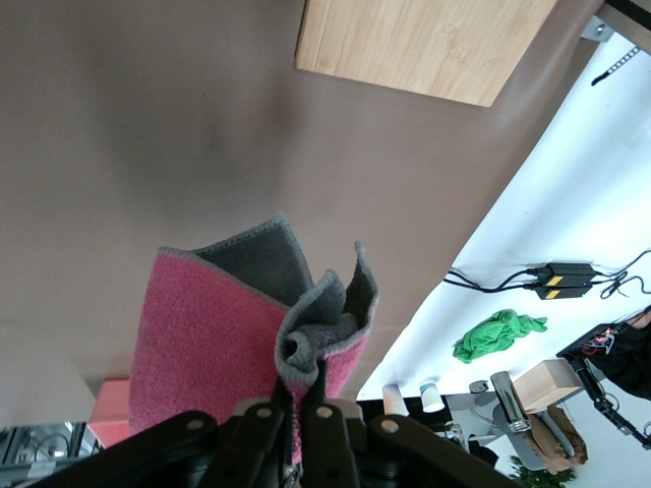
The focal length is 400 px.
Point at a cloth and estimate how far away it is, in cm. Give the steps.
Pixel: (495, 334)
Opposite edges: (452, 353), (529, 317)
Apparent size = sqrt((529 - 452)**2 + (353 - 317)**2) = 85 px
Physical size ~ 21.4 cm
Depth = focal length * physical size / apparent size = 400 * 21.4 / 85 = 100.7 cm
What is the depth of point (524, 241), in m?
0.74
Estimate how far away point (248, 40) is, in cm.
38.3
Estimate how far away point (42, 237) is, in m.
0.54
